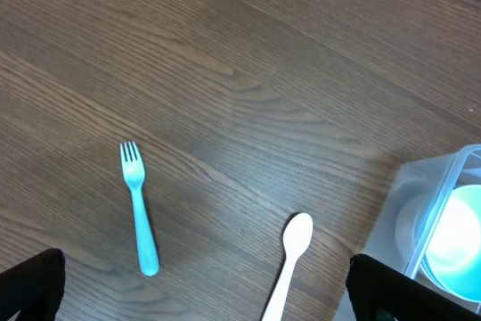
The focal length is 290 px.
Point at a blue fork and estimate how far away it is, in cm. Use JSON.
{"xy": [131, 160], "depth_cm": 34.5}
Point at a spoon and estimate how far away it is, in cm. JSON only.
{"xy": [297, 233], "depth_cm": 34.7}
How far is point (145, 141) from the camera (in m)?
0.355
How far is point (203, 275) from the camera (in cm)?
34.6
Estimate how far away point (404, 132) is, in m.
0.372
